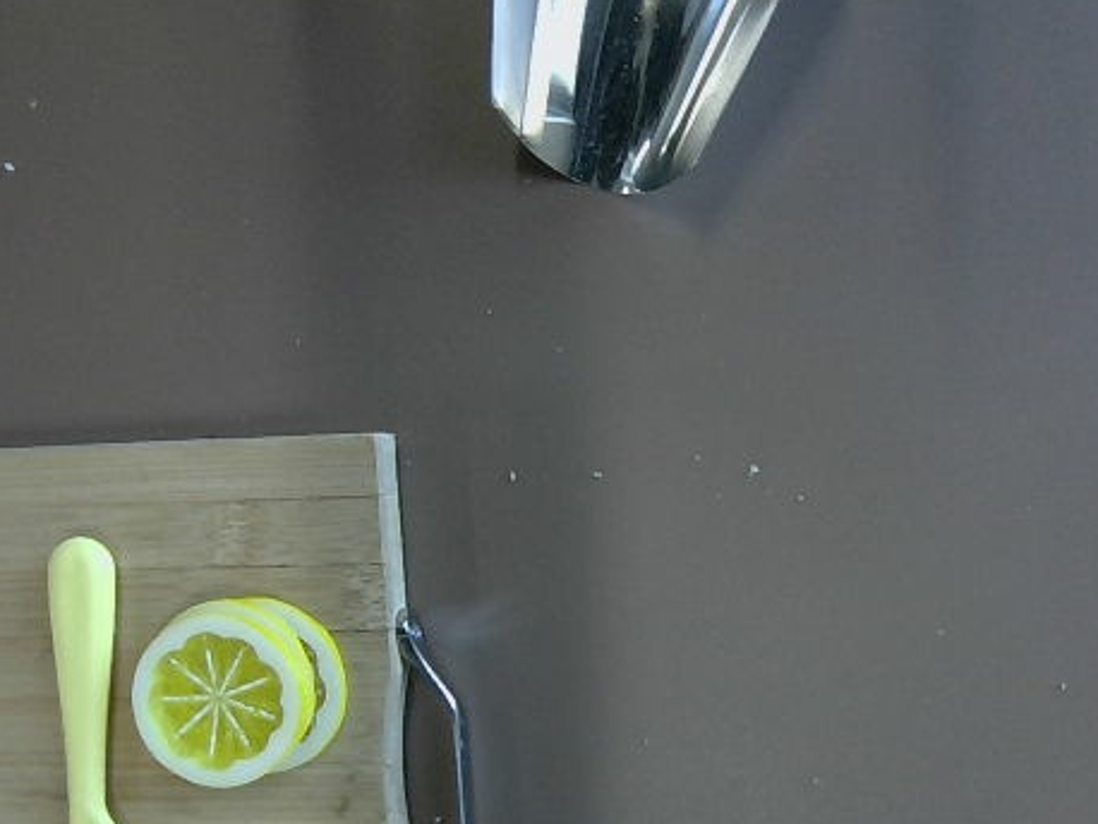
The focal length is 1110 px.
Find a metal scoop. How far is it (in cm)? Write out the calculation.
Position in the image: (641, 34)
Opposite edges: (490, 52), (753, 52)
Span in the image = 753 - 490 = 263 px
Actual span: about 8.1 cm
Distance from the camera = focal length * actual span / span in the image = 1110 * 8.1 / 263 = 34.2 cm
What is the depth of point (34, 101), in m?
0.383
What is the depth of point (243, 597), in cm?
37.1
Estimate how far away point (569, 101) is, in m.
0.346
